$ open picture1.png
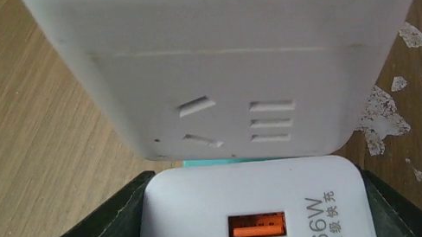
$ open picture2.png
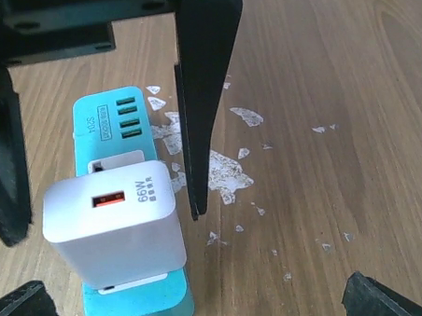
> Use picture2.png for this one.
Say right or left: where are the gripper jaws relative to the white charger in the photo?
right
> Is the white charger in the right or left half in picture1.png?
right
